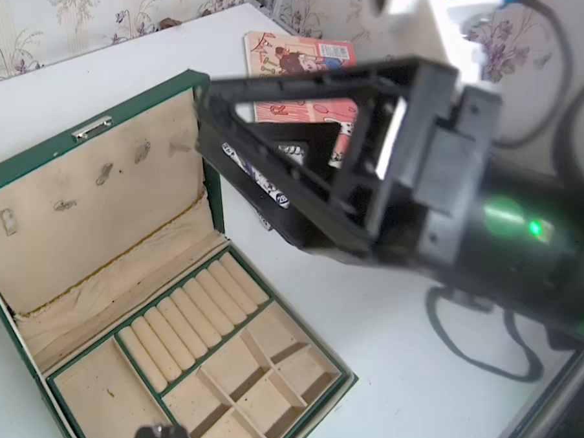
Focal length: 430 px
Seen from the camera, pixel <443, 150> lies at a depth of seventeen centimetres.
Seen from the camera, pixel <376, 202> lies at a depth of sixteen centimetres.
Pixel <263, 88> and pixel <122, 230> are twenty-six centimetres apart.
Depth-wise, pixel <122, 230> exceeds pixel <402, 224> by twenty centimetres.
